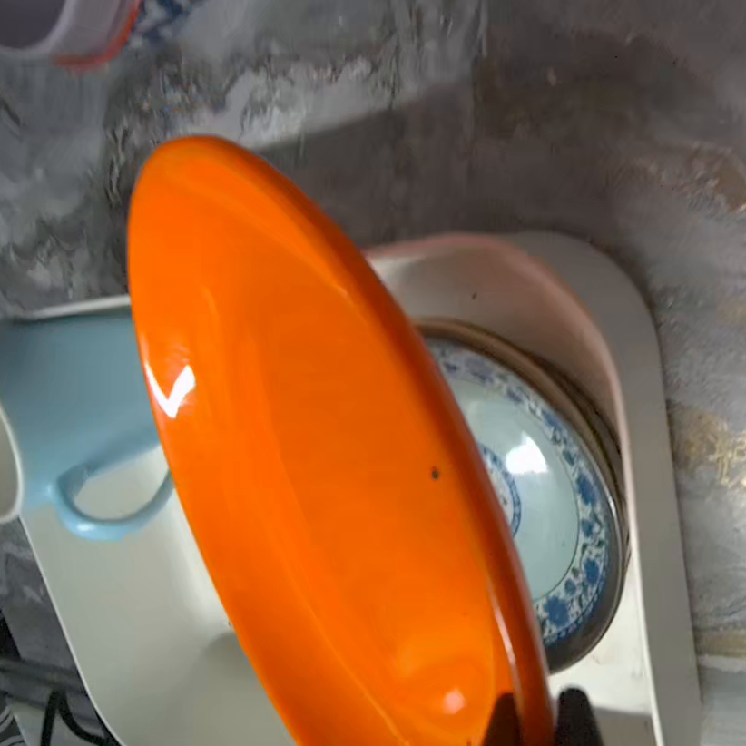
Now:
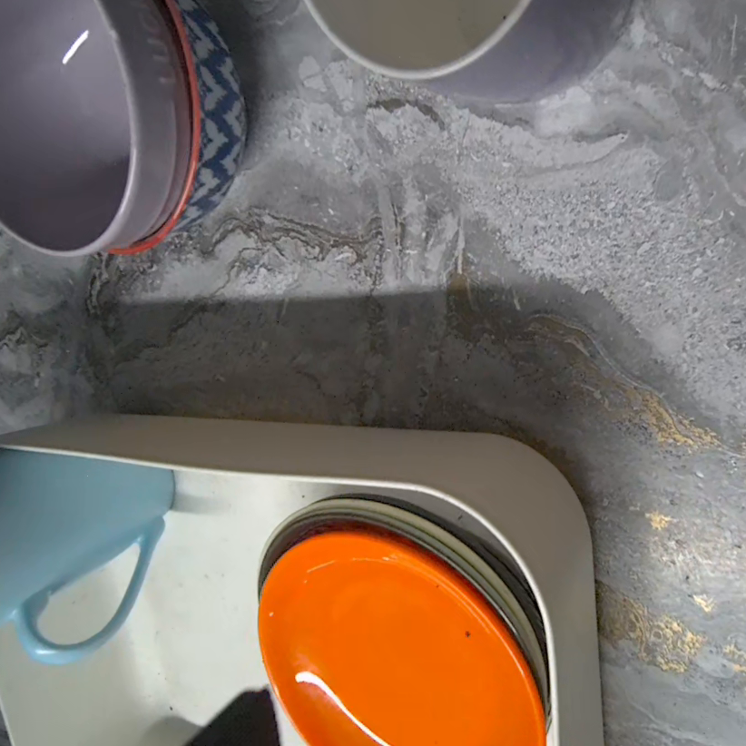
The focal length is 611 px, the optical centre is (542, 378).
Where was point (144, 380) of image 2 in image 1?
hidden
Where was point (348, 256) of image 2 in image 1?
[363, 68]
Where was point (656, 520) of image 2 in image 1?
[732, 310]
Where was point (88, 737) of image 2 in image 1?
[149, 650]
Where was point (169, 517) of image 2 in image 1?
hidden
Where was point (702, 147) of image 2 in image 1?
out of view
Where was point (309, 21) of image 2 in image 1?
out of view
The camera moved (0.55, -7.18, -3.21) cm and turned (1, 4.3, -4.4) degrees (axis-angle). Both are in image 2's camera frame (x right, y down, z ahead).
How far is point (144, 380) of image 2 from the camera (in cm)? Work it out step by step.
Match in image 1: hidden, so can't triangulate
Depth: about 36.5 cm
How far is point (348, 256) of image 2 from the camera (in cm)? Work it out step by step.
Match in image 1: (363, 68)
Lens distortion: small, but non-square pixels can throw off triangulation
Depth: about 29.1 cm
